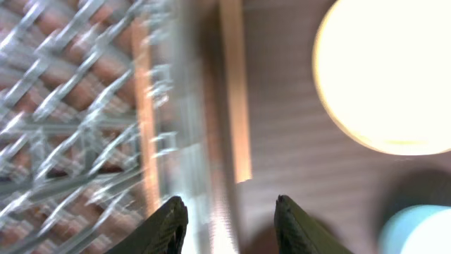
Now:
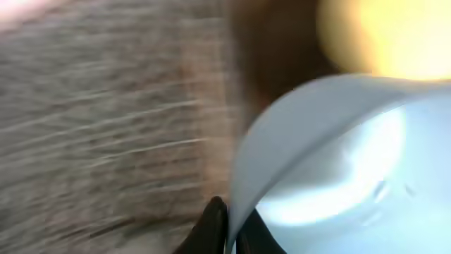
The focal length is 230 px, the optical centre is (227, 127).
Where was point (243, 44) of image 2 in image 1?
[200, 52]
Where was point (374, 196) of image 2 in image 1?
out of view
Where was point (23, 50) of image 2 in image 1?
out of view
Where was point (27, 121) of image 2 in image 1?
out of view
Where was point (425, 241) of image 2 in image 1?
out of view
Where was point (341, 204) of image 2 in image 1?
out of view
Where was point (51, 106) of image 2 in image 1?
out of view
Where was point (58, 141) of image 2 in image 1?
out of view
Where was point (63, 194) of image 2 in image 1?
out of view
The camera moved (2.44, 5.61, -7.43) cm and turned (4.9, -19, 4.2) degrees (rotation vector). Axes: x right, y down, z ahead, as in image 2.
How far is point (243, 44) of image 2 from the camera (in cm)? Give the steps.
Same point in image 1: (200, 52)
Lens distortion: small
Without the rotation = (200, 52) rotated by (-4.9, 19, -4.2) degrees = (272, 72)
Shift in x = 272 - 243 = 29 px
Pixels from centre = 272 - 227 = 45 px
Depth = (focal length * move right - pixels from centre * move ahead) / shift = (230 * 2.44 - 45 * (-7.43)) / 29 = (561.2 - (-334.35)) / 29 = 895.55 / 29 = 30.9 cm
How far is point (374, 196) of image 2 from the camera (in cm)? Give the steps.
Same point in image 1: out of view, so can't triangulate
Estimated depth ≈ 12.1 cm
